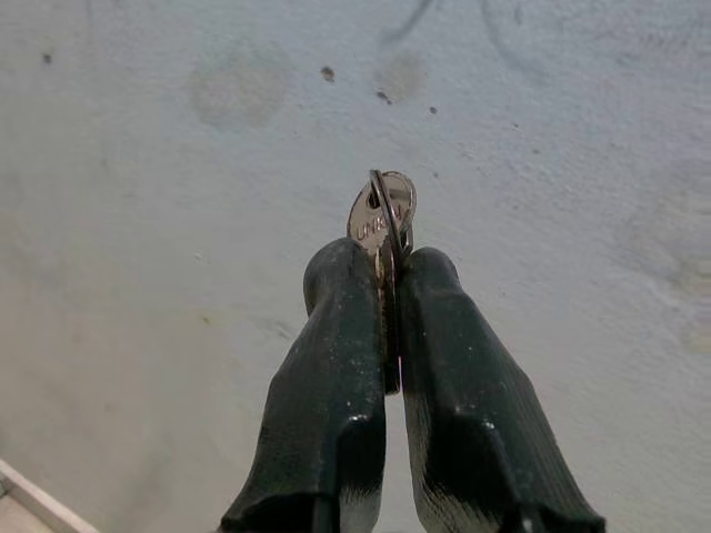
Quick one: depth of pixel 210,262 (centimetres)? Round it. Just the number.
32
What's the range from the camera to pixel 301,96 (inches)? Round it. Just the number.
10
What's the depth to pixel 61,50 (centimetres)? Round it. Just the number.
30
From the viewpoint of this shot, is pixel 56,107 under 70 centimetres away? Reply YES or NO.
YES
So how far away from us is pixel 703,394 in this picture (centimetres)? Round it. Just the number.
21
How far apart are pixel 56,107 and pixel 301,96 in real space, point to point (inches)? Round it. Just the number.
8
